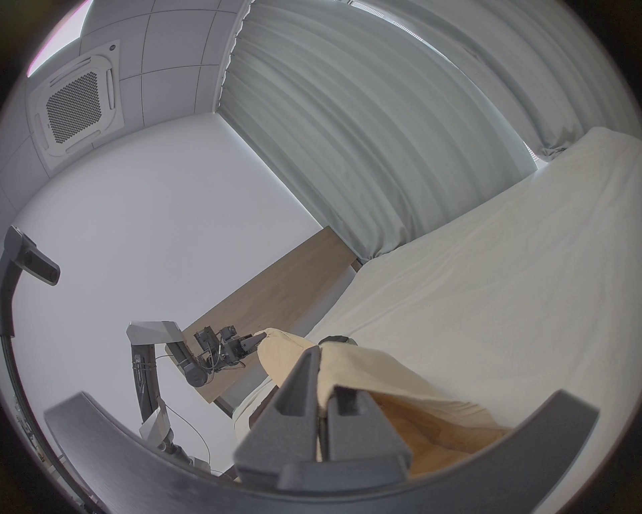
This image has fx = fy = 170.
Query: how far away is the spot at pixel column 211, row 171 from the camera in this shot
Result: 127.9 centimeters
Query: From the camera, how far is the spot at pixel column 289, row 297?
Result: 113.5 centimeters
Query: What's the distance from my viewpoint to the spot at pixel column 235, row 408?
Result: 71.1 centimeters
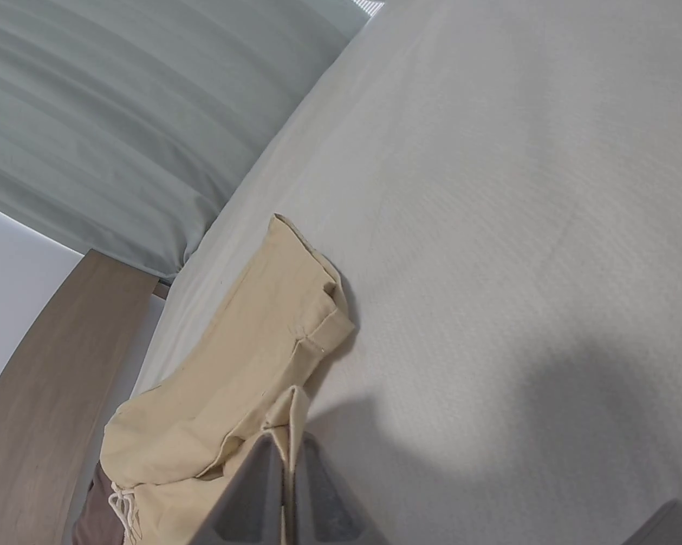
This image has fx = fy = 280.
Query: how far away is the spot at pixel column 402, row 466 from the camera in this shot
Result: 8.9 centimeters
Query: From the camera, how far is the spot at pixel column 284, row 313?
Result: 18.7 centimeters
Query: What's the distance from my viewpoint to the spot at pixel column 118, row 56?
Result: 63.4 centimeters
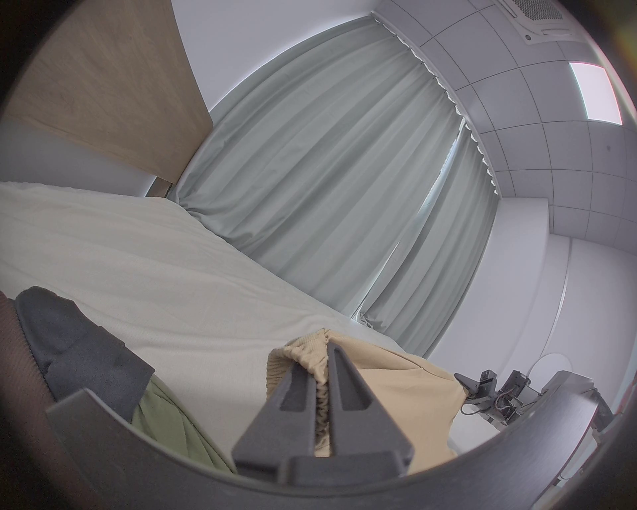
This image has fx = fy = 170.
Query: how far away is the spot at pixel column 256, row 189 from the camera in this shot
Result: 88.4 centimeters
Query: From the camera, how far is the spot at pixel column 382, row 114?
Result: 102.0 centimeters
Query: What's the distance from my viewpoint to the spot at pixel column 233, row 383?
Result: 18.1 centimeters
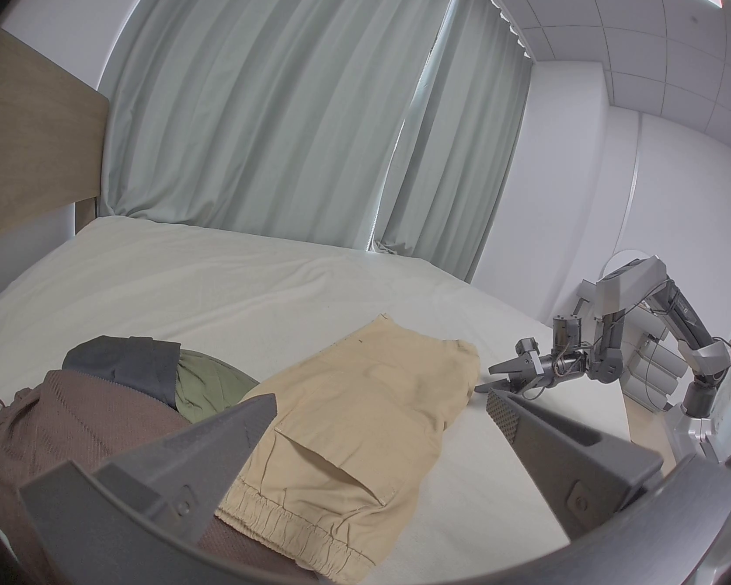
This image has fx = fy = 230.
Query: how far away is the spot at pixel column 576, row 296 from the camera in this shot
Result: 173.7 centimeters
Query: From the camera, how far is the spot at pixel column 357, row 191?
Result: 123.0 centimeters
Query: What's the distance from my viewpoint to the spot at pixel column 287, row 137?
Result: 90.0 centimeters
